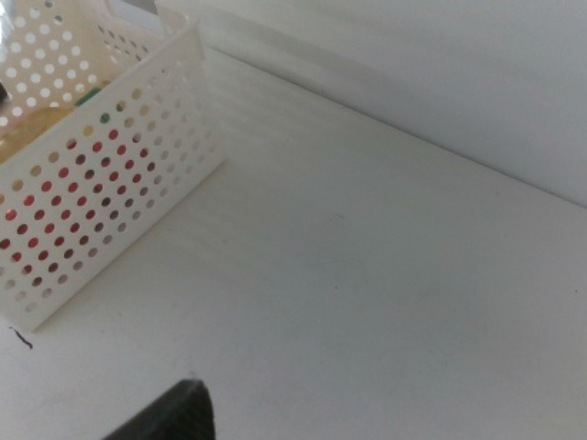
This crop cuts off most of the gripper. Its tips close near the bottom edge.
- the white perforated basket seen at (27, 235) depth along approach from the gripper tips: 32.2 cm.
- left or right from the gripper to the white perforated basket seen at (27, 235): Left.
